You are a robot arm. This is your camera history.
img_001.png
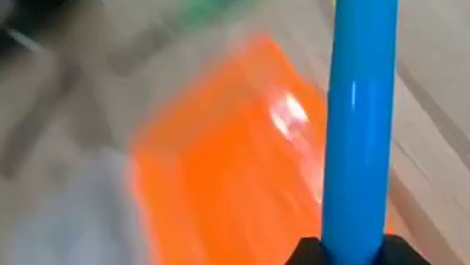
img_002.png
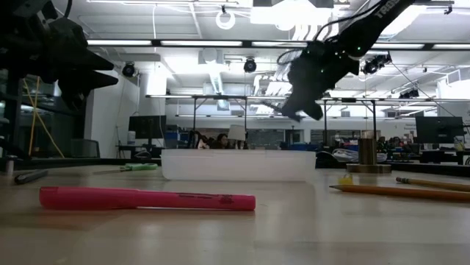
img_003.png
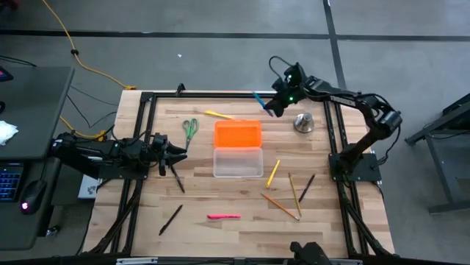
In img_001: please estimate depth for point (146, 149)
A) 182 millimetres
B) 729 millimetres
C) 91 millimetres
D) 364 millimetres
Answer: D) 364 millimetres
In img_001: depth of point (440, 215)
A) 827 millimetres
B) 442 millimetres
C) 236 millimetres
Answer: C) 236 millimetres
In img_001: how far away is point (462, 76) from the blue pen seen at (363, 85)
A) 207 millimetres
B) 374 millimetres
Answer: A) 207 millimetres
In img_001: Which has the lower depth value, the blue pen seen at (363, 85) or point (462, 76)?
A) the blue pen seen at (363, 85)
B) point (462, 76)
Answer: A) the blue pen seen at (363, 85)
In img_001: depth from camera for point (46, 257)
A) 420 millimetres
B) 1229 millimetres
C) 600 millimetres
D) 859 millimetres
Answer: A) 420 millimetres
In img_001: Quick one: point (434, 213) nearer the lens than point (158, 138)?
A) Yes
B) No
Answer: A) Yes
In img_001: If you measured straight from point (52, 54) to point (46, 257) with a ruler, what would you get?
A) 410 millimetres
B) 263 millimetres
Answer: B) 263 millimetres
